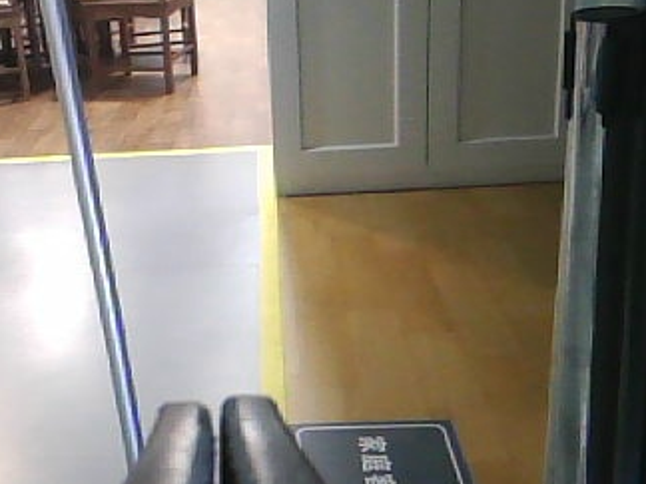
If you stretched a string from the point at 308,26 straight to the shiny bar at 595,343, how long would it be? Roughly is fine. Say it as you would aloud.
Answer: two hundred seven centimetres
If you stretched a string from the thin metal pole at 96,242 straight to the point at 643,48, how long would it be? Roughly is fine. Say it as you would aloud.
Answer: fifty-eight centimetres
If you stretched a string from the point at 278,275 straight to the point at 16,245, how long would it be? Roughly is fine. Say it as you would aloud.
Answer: eighty-six centimetres
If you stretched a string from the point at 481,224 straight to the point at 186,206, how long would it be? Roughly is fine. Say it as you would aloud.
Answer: ninety-two centimetres
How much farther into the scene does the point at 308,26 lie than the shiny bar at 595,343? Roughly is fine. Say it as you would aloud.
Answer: one hundred ninety centimetres
